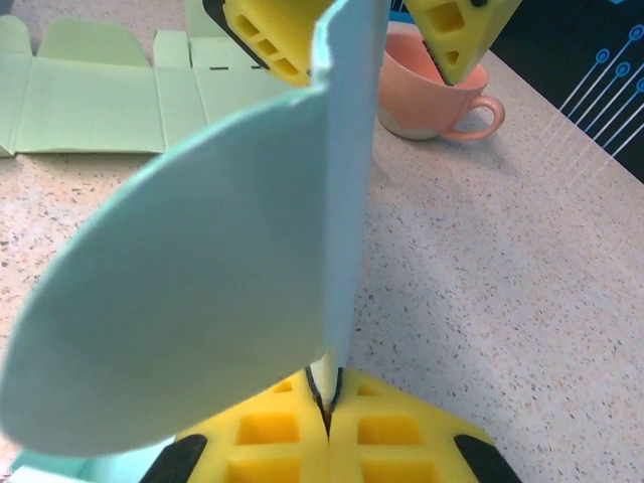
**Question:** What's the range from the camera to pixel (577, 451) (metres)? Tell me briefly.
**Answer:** The depth at pixel (577, 451) is 0.240 m.

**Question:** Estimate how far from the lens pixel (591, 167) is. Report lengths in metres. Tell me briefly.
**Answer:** Along the camera's viewing axis, pixel (591, 167) is 0.497 m out.

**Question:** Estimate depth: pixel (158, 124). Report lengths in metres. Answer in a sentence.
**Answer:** Seen from the camera, pixel (158, 124) lies at a depth of 0.337 m.

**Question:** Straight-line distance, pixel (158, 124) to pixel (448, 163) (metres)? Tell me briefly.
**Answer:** Straight-line distance, pixel (158, 124) to pixel (448, 163): 0.288 m.

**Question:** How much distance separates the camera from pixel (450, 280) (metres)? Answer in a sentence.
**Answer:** The distance between the camera and pixel (450, 280) comes out to 0.309 m.

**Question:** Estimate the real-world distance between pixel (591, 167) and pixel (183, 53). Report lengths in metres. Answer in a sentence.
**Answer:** The segment joining pixel (591, 167) and pixel (183, 53) has a length of 0.511 m.

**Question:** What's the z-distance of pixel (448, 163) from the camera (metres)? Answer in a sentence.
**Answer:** In this image, the depth of pixel (448, 163) is roughly 0.420 m.

